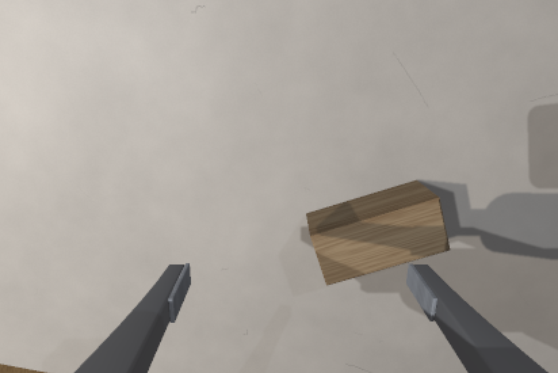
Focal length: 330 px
Is the gripper lined up with the block to within 3 centimetres?
Answer: no
How far does the TCP still need to travel forward to reach the level of the block (centimeters)? Reply in plain English.
Answer: Estimated 5.7 centimetres.
remaining gripper advance to the surface at 127,49 (centimeters)? Reply in plain English.
Answer: Something like 9.5 centimetres.
For alignment with the surface at 127,49, how much vertical motion in the tool frame does the gripper need (centimeters)? Reply in plain English.
Answer: Target offset 9.3 centimetres up.
Which way, and how far, should the hand shift sideways to be centered on the surface at 127,49 (centimeters)? Reply in plain English.
Answer: Probably 9.8 centimetres left.
